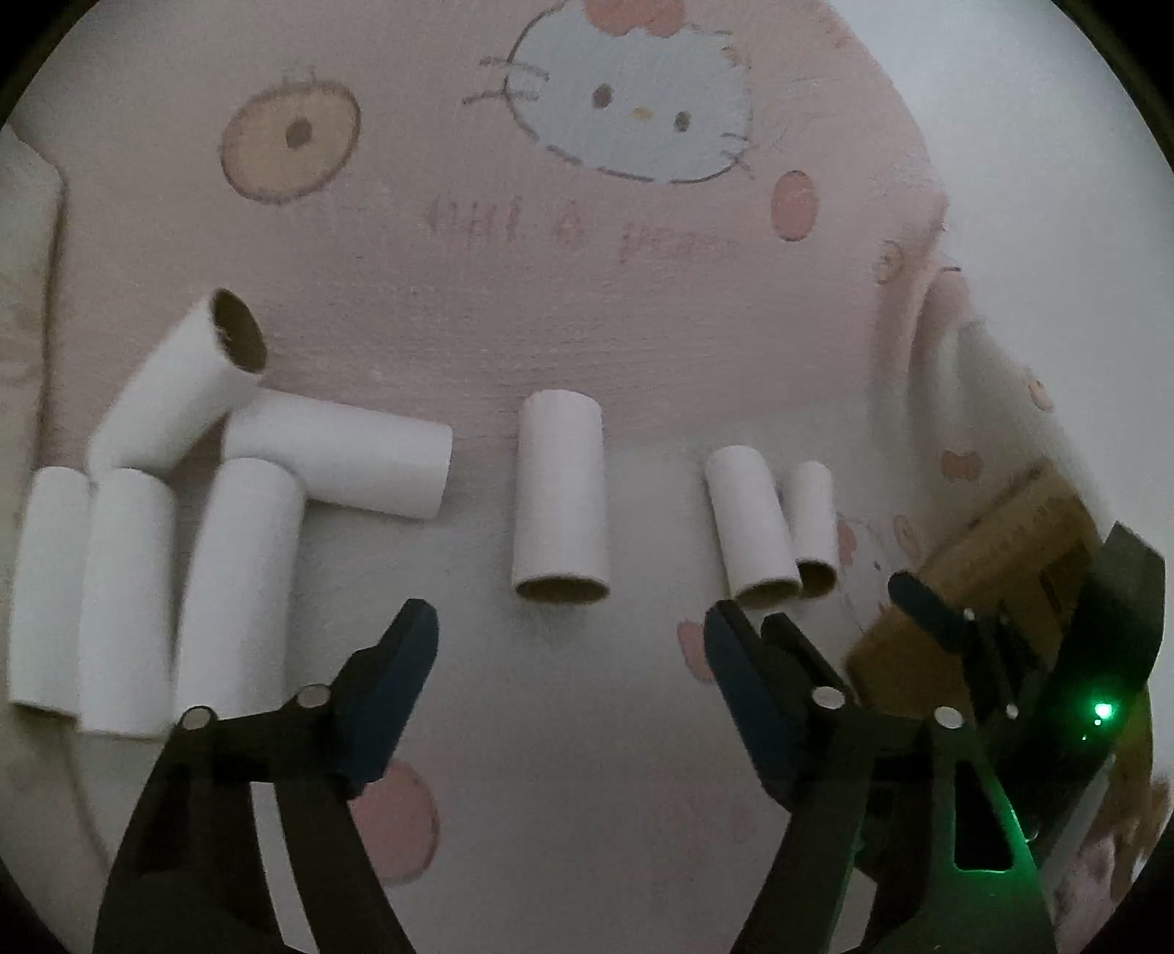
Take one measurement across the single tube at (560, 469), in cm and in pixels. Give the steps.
Real span ≈ 11.7 cm
Edges: (560, 390), (560, 602)
Span in pixels = 602 - 390 = 212 px
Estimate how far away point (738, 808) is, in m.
0.18
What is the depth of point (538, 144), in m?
0.20
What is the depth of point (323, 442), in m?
0.17
